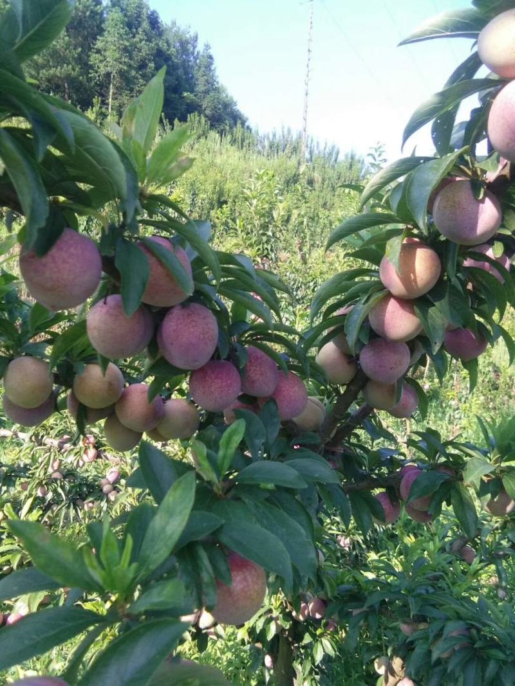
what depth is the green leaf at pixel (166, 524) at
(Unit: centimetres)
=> 46.6 centimetres.
